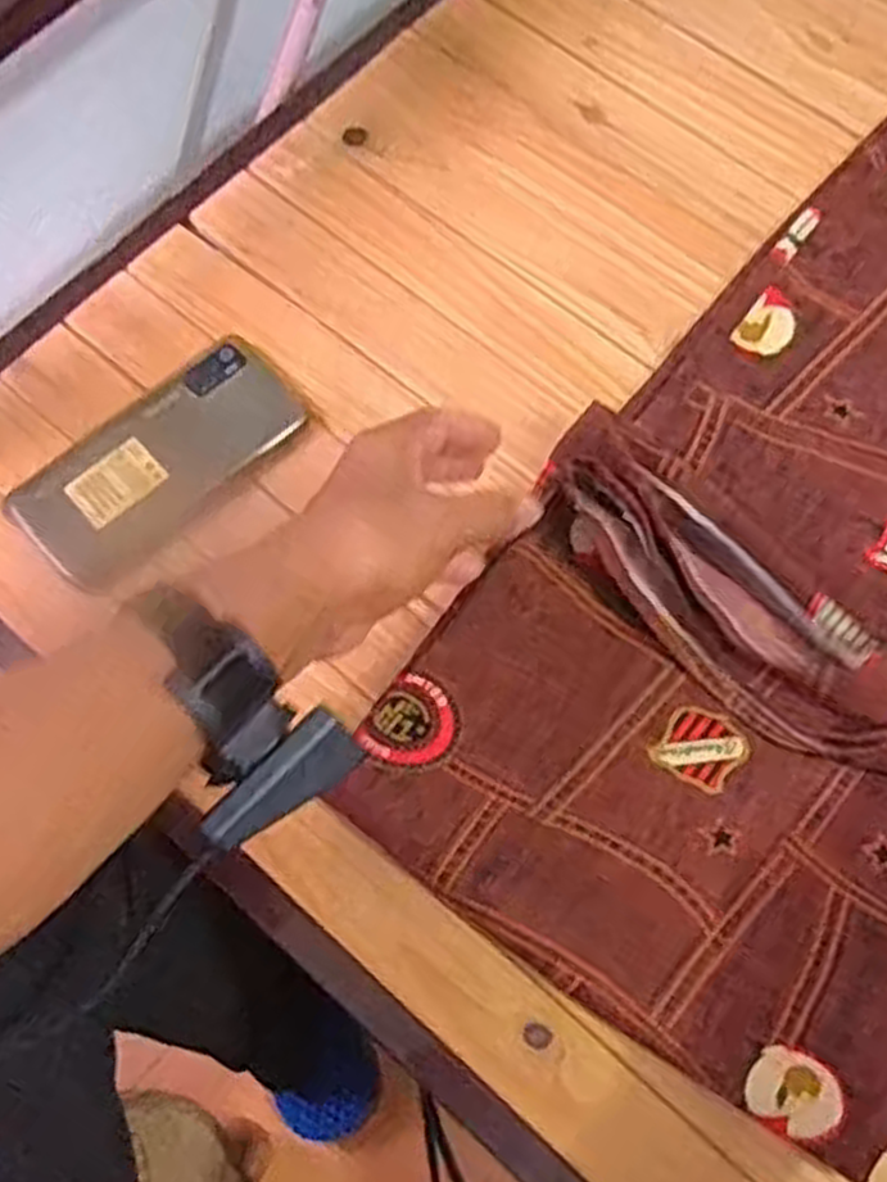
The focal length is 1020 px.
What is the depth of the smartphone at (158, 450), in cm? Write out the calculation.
Opposite edges: (44, 552), (285, 376)
Actual span across the line of sight ≈ 16.5 cm
Span in the image = sqrt((285 - 44)^2 + (552 - 376)^2) = 298 px
Distance from the camera = focal length * actual span / span in the image = 1020 * 16.5 / 298 = 56.5 cm
